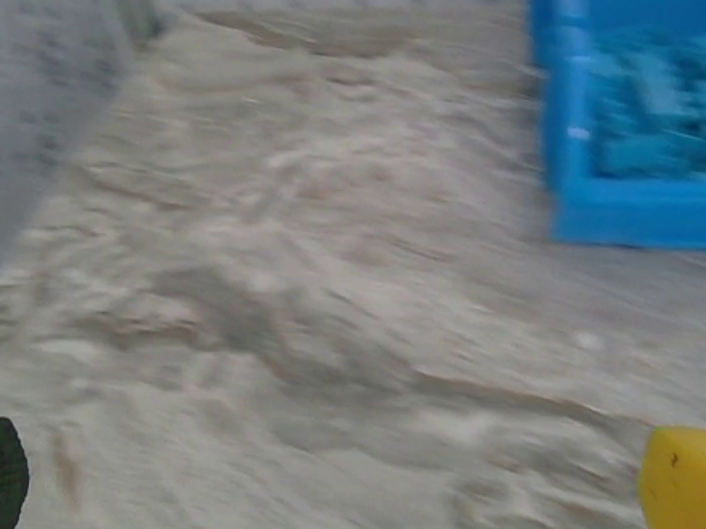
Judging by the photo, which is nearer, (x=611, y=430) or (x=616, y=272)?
(x=611, y=430)

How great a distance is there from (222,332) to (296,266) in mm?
59

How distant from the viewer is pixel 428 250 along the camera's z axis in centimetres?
37.1

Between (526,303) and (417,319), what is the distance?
0.191 ft

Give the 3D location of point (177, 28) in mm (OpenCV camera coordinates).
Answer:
(-168, -226, 582)

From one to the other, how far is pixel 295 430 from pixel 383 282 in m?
0.098

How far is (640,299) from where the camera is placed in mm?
335

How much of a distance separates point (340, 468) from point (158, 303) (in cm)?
14.8

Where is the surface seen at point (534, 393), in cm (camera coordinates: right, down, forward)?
(8.6, 6.0, 30.8)

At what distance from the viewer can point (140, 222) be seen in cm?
41.2

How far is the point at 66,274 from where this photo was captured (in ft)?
1.276

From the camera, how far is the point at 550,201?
1.261ft

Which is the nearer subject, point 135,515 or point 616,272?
point 135,515

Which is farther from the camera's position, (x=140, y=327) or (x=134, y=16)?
(x=134, y=16)

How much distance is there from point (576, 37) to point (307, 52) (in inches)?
10.99

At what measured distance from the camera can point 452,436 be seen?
298 mm

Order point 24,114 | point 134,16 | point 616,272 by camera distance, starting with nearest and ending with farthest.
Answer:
point 616,272 → point 24,114 → point 134,16

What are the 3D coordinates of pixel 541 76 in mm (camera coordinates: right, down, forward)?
(139, -139, 467)

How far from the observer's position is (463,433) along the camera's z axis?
298mm

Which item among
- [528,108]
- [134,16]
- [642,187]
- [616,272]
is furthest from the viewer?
[134,16]

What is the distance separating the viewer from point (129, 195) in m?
0.432

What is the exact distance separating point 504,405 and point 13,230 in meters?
0.400

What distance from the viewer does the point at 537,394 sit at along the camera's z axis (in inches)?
12.09
